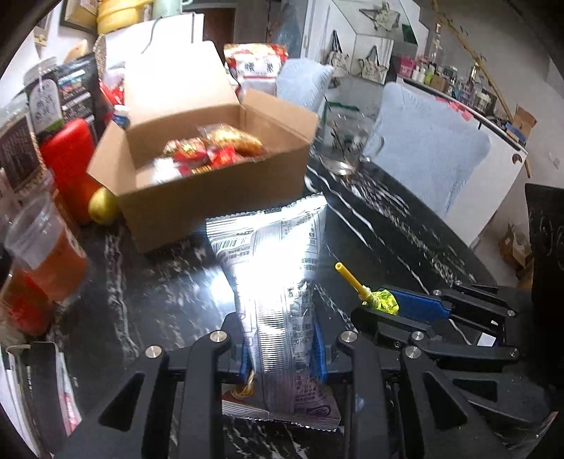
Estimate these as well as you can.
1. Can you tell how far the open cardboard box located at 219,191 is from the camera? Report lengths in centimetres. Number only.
21.9
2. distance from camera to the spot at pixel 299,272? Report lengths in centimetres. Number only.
8.6
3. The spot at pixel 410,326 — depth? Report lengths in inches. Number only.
3.8
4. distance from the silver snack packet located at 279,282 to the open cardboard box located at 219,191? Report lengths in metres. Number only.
0.164
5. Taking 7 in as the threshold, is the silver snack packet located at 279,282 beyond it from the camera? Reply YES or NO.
NO
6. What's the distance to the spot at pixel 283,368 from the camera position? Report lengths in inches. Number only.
2.8
